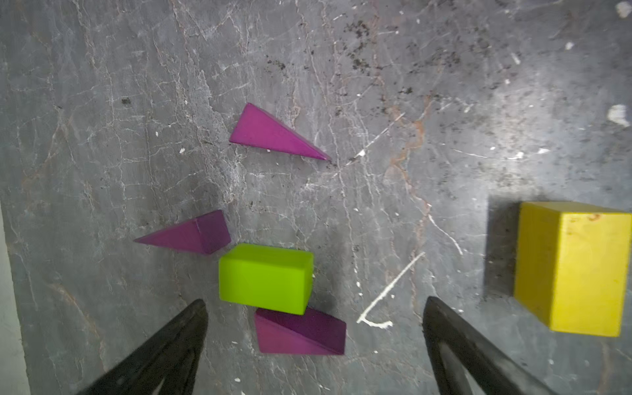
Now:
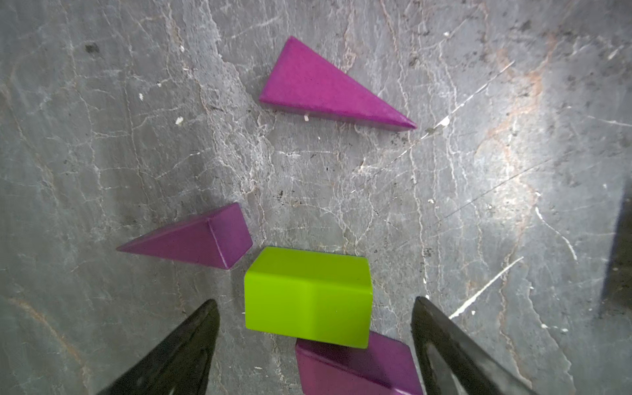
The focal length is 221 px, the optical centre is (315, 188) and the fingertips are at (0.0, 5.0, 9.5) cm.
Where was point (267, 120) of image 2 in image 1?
[242, 151]
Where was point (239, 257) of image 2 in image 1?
[218, 248]
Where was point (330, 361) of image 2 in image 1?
[281, 326]
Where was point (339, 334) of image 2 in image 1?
[283, 304]
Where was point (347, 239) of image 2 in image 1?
[298, 238]
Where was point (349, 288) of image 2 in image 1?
[289, 269]
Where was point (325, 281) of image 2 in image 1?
[273, 264]
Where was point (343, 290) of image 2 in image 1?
[285, 270]
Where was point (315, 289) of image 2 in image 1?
[266, 269]
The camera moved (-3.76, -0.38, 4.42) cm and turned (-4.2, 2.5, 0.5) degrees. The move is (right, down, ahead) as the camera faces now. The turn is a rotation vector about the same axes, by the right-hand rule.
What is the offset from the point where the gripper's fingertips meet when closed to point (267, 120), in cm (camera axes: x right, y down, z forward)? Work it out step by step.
In image 1: (242, 151)
Lens distortion: small
Without the rotation = (242, 151) rotated by (4.2, -2.5, -0.5) degrees = (230, 134)
Parallax in x = 230 - 267 = -37 px
Pixels from centre = 230 - 315 = -85 px
Depth = (focal length · move right - pixels from centre · move ahead) / parallax = (221 · (-3.76) - (-85) · 4.42) / (-37) = (-830.96 - (-375.7)) / (-37) = -455.26 / (-37) = 12.3 cm
Right of the camera ≈ -2.7 cm
Down from the camera ≈ -3.6 cm
From the fingertips = (right, down, depth) - fingertips = (-2.7, -3.6, 12.3) - (0.0, 5.0, 9.5) = (-2.7, -8.6, 2.8) cm
Between the fingers? no
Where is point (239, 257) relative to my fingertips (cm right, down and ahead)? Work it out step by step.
In image 1: (218, 248)
Lens distortion: small
Without the rotation = (218, 248) rotated by (4.2, -2.5, -0.5) degrees = (209, 233)
Parallax in x = 209 - 239 = -30 px
Pixels from centre = 209 - 315 = -106 px
Depth = (focal length · move right - pixels from centre · move ahead) / parallax = (221 · (-3.76) - (-106) · 4.42) / (-30) = (-830.96 - (-468.52)) / (-30) = -362.44 / (-30) = 12.1 cm
Right of the camera ≈ -4.2 cm
Down from the camera ≈ 3.5 cm
From the fingertips = (right, down, depth) - fingertips = (-4.2, 3.5, 12.1) - (0.0, 5.0, 9.5) = (-4.2, -1.5, 2.6) cm
Between the fingers? no
